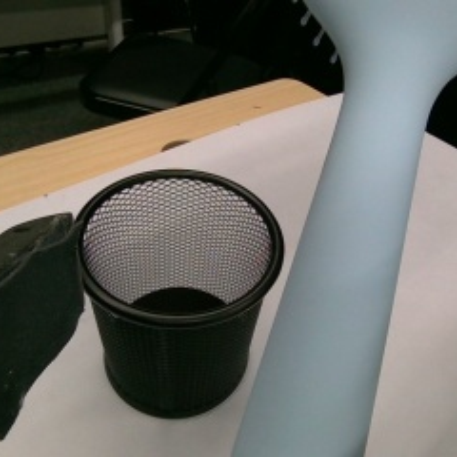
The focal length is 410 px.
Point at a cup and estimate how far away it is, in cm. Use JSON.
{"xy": [179, 240], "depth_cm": 23.6}
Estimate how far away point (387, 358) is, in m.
0.262
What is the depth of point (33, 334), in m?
0.072
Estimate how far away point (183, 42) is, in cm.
114.1
